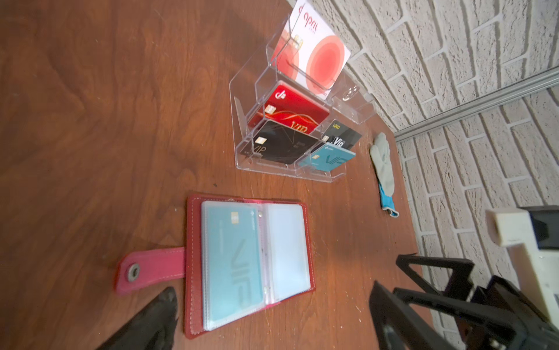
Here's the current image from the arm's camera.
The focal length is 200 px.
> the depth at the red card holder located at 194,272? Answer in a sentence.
Relative to the camera, the red card holder located at 194,272 sits at a depth of 15.7 centimetres.
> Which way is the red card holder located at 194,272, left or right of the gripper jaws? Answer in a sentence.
Relative to the gripper, the red card holder located at 194,272 is on the left.
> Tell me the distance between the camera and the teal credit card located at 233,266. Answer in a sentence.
Judging by eye, the teal credit card located at 233,266 is 17.7 centimetres from the camera.
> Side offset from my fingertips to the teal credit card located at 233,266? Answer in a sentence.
Measured left/right from the fingertips, the teal credit card located at 233,266 sits 3.6 centimetres to the left.
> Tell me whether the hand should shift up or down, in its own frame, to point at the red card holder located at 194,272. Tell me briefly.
It's down.
